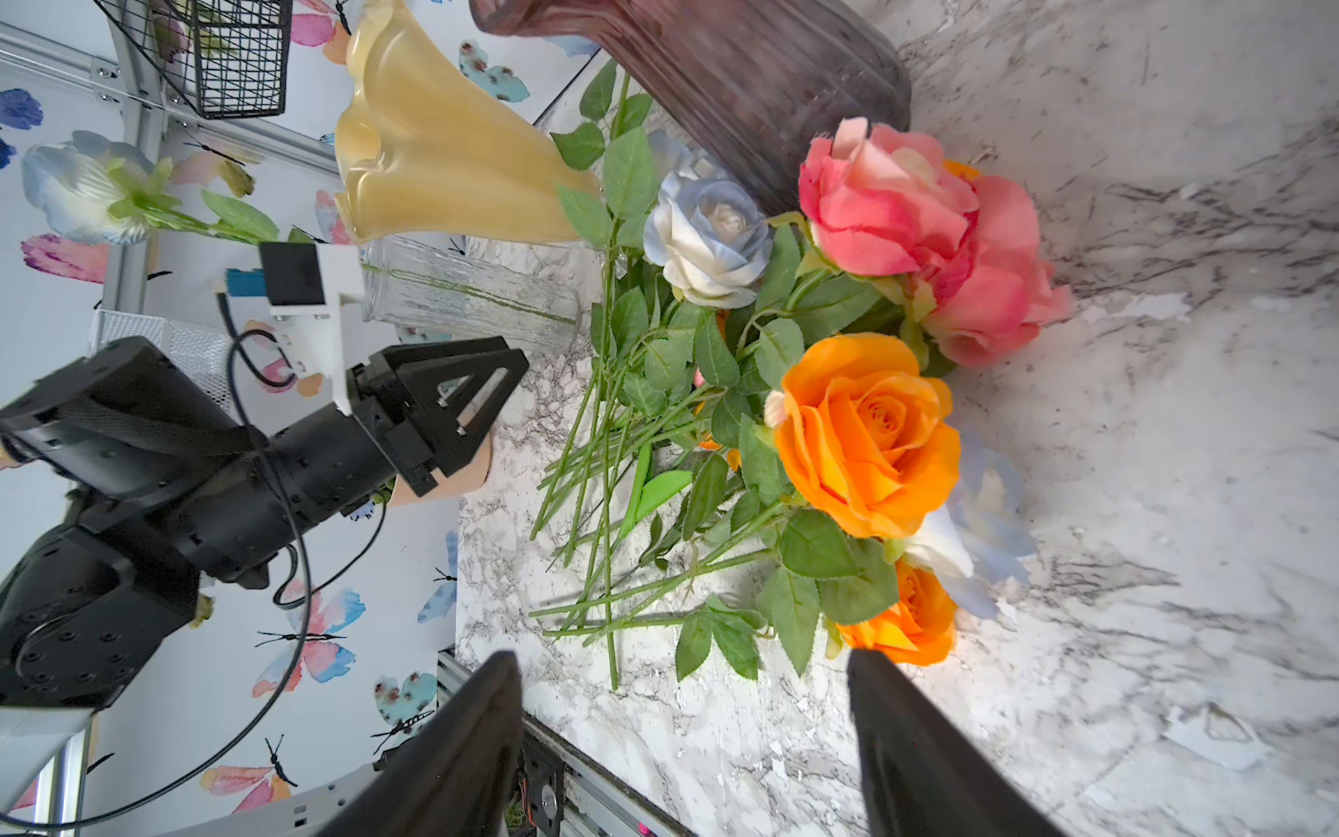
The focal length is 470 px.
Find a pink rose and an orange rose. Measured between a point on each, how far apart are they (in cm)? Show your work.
Pink rose: at (886, 207), depth ~ 18.5 cm
Orange rose: at (867, 443), depth ~ 17.5 cm
Gap in the image plane ~ 8.7 cm
Depth gap = 18.5 - 17.5 = 1.0 cm
Straight-line distance = sqrt(gap in the image plane**2 + depth gap**2) = sqrt(8.7**2 + 1.0**2) = 8.8 cm
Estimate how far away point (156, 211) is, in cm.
38.5
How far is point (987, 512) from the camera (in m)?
0.185
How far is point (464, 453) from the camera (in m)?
0.286
